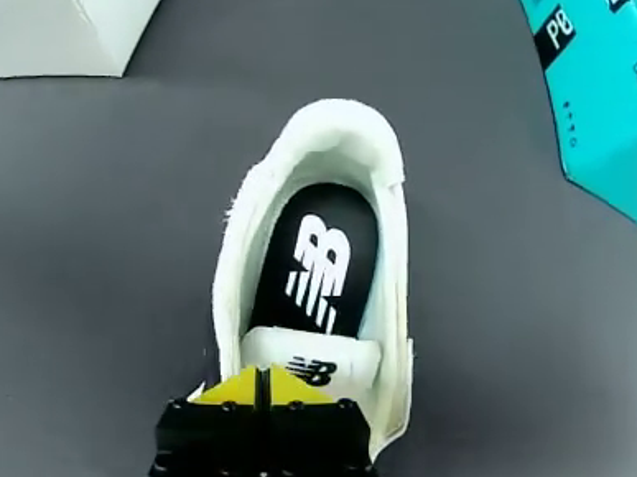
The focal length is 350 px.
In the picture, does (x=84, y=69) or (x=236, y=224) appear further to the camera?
(x=84, y=69)

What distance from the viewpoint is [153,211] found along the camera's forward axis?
8.34 inches

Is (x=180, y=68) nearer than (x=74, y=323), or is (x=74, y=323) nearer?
(x=74, y=323)

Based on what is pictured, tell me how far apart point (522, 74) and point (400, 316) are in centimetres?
31.2

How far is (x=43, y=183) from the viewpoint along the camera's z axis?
200mm

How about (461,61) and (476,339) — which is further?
(461,61)

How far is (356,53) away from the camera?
0.257m

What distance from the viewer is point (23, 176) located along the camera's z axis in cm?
19.7

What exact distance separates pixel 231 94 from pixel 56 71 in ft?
0.528

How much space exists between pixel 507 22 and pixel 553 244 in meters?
0.260

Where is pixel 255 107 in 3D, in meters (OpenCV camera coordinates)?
(-0.043, -0.095, 0.235)

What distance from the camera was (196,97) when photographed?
0.229 meters

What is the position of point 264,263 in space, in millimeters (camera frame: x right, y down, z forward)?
(-28, 13, 181)

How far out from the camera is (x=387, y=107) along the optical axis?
25.2cm

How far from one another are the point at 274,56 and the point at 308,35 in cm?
3.9

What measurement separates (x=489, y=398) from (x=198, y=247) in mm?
248

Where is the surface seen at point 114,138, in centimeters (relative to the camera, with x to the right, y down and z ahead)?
(-14.7, -7.5, 21.4)

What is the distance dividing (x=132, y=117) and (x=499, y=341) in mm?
329

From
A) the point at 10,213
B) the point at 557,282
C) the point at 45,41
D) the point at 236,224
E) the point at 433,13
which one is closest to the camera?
the point at 236,224

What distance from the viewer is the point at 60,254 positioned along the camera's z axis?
0.641ft

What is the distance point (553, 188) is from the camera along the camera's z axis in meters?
0.272

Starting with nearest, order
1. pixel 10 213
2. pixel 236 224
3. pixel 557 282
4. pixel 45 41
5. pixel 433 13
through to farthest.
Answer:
pixel 236 224 → pixel 45 41 → pixel 10 213 → pixel 557 282 → pixel 433 13

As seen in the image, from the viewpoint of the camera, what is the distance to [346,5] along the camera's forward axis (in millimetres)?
266
